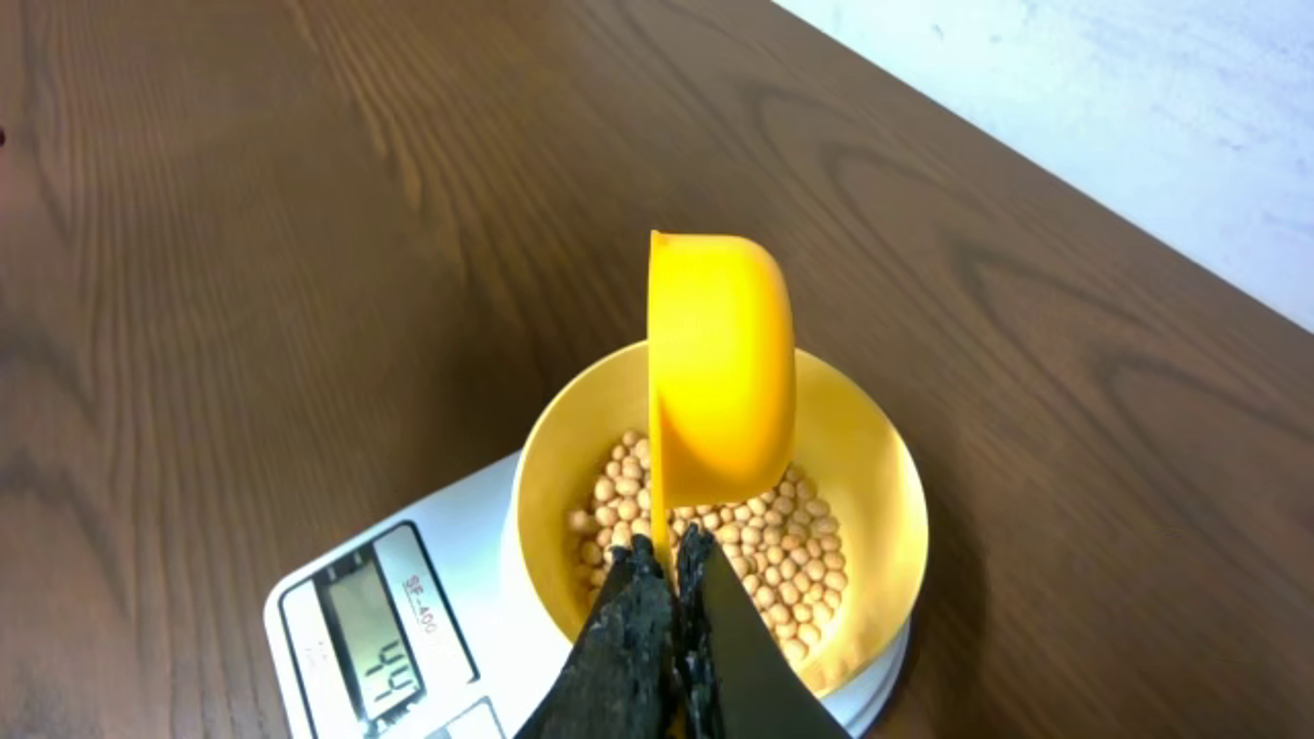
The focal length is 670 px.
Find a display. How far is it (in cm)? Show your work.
Pixel: (372, 635)
Edges: (347, 648), (398, 632)
Span in pixels = √((398 − 347)² + (648 − 632)²) = 53 px
Real span ≈ 1.8 cm
Distance from the camera = focal length × real span ÷ span in pixels = 670 × 1.8 ÷ 53 = 22.8 cm
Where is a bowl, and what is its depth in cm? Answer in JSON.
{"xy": [851, 452], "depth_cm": 21.5}
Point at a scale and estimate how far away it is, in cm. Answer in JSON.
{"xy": [417, 643], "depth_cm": 22.9}
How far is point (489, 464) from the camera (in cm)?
29.5
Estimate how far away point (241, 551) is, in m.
0.271
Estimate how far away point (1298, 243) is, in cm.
32.7
